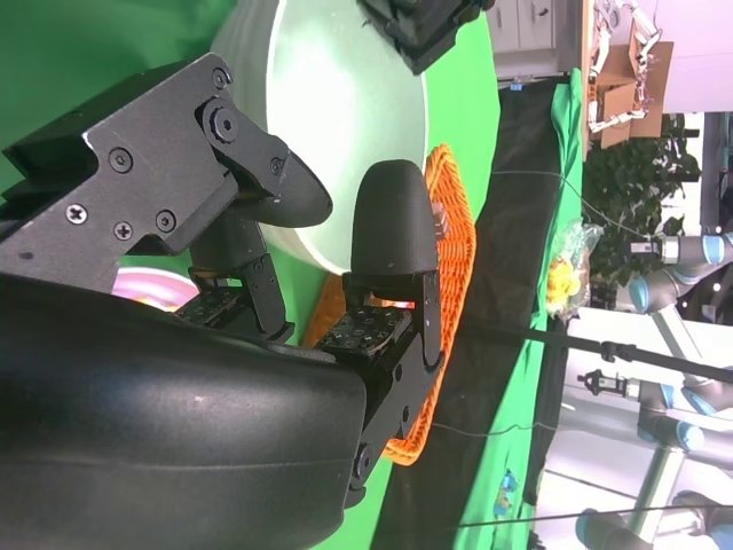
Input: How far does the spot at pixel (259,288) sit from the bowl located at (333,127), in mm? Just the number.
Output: 202
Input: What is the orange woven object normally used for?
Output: It is a basket, which is normally used for holding or carrying items.
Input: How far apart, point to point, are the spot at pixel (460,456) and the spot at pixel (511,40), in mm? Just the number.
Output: 1979
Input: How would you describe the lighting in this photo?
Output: Bright, with some overexposed areas.
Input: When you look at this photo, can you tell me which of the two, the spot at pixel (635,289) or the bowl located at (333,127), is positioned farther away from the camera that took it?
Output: spot at pixel (635,289)
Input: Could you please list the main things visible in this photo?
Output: The photo shows a black gripper, a large white container, an orange woven basket, part of a pink dish, green and black cloths, robot arms, a cardboard box and a leafy plant.
